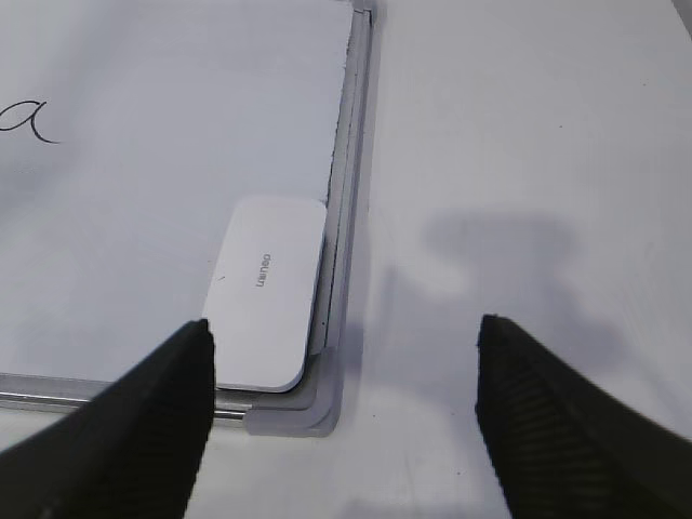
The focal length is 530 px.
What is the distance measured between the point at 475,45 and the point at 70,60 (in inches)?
14.81

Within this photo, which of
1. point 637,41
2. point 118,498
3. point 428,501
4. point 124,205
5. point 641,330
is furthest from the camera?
point 637,41

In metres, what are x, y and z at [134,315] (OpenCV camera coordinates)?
(-0.133, 0.047, 0.331)

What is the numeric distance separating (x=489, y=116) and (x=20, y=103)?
0.398 m

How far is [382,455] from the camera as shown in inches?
11.38

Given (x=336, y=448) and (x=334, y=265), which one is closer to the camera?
(x=336, y=448)

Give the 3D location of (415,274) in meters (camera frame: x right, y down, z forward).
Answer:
(0.045, 0.023, 0.355)

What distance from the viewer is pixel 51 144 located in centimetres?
42.4

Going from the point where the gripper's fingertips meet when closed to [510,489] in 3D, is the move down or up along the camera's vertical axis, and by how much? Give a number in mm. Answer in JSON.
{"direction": "down", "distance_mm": 22}

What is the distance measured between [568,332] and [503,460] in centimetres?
25.0

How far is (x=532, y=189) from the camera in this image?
0.400m

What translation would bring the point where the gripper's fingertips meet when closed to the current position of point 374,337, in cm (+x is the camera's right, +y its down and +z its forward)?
(1.7, 3.5, 20.8)

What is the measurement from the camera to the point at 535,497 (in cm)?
9.0

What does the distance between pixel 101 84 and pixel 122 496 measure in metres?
0.468

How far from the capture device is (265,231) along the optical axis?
1.093 ft

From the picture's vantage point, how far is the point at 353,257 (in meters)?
0.363

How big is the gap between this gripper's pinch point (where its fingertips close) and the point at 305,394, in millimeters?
180

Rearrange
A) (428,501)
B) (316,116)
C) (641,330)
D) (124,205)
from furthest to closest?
(316,116) → (124,205) → (641,330) → (428,501)

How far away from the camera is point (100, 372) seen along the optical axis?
1.015ft

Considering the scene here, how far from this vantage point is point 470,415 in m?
0.301

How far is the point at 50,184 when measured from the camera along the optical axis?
0.399m

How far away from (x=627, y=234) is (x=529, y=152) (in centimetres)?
9.6

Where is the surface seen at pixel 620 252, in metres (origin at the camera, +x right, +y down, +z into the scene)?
(0.186, 0.009, 0.365)

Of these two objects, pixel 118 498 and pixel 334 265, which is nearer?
pixel 118 498

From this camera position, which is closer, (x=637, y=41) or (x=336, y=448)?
(x=336, y=448)

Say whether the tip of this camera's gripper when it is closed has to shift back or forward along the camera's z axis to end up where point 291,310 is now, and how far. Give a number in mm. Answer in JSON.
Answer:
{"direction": "forward", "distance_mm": 176}

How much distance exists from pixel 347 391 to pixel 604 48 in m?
0.411
